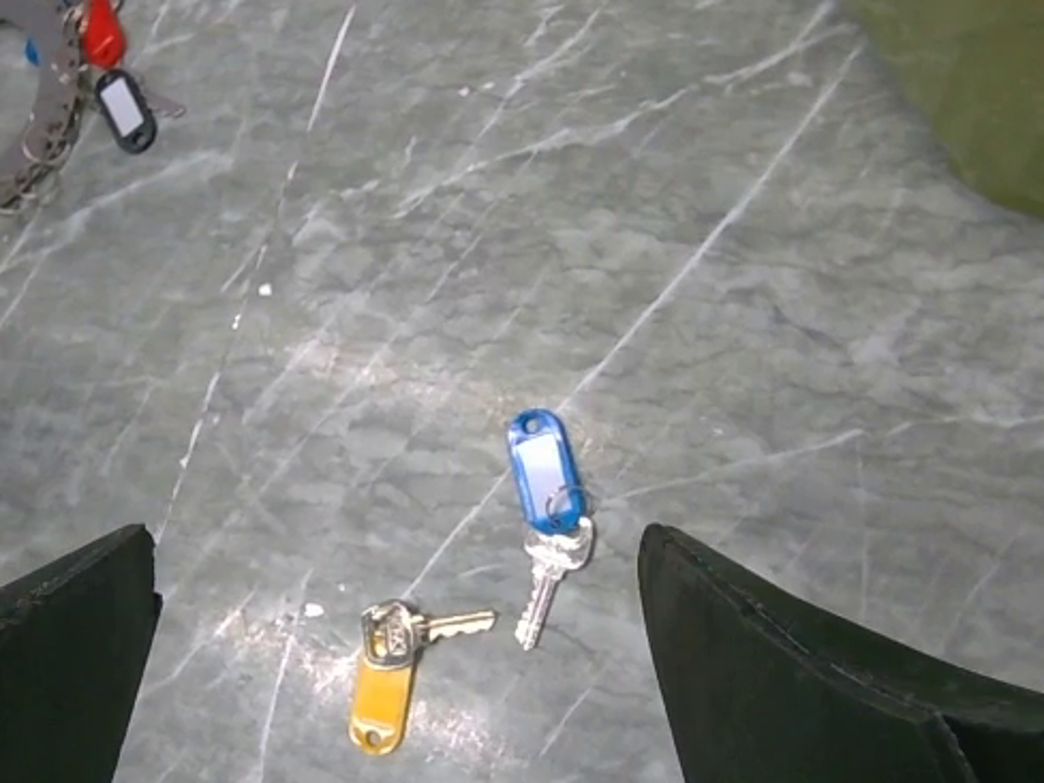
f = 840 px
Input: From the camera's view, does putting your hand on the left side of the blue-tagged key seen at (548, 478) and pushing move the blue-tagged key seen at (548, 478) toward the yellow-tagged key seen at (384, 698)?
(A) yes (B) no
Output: B
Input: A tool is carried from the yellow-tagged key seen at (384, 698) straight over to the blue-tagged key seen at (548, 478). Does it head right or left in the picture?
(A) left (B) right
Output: B
